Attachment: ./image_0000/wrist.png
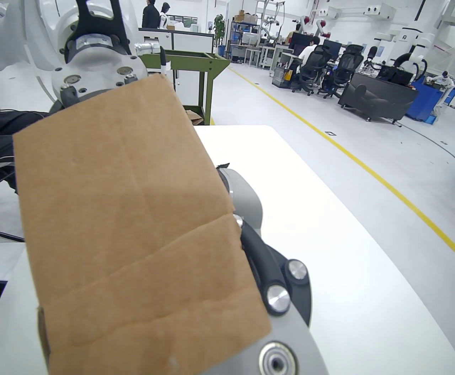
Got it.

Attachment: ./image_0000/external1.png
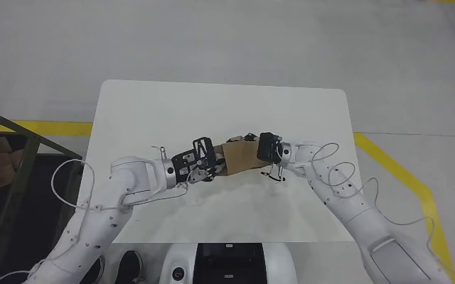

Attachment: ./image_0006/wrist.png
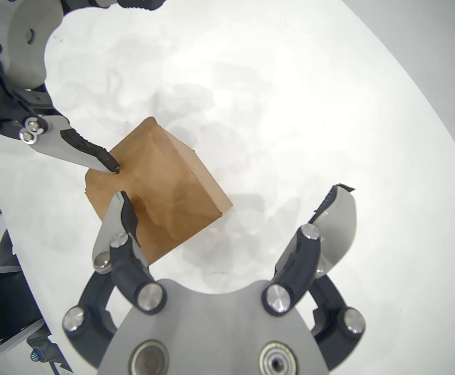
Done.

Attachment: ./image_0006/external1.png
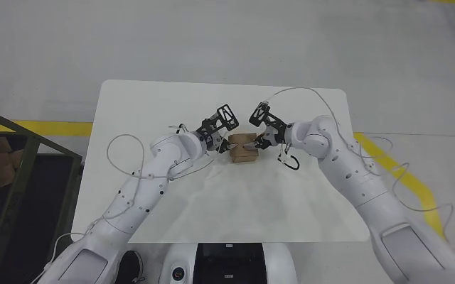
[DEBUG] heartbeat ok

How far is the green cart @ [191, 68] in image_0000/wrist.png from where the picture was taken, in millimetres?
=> 795 mm.
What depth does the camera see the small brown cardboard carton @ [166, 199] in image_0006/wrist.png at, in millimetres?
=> 120 mm.
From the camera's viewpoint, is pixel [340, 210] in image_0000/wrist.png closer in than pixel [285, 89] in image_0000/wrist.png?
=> Yes.
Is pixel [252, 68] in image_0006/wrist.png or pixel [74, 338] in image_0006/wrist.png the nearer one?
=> Pixel [74, 338] in image_0006/wrist.png.
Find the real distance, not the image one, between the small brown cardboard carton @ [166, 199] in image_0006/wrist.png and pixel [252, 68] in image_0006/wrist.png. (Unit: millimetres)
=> 186 mm.
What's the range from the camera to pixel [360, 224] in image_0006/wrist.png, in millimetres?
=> 171 mm.
